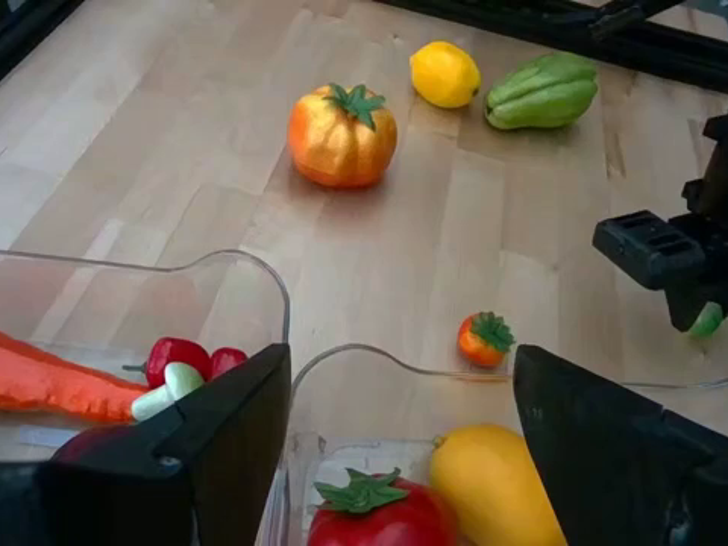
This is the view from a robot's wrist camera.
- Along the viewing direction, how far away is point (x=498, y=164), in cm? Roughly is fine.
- It's roughly 42 cm from the lens.
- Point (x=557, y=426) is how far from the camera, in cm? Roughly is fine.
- 9 cm, roughly.
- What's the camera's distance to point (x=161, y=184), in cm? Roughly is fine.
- Roughly 36 cm from the viewpoint.
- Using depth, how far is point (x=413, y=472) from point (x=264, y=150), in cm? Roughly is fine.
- They're about 27 cm apart.
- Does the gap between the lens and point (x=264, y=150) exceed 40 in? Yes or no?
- No.
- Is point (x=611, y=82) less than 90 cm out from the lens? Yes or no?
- Yes.
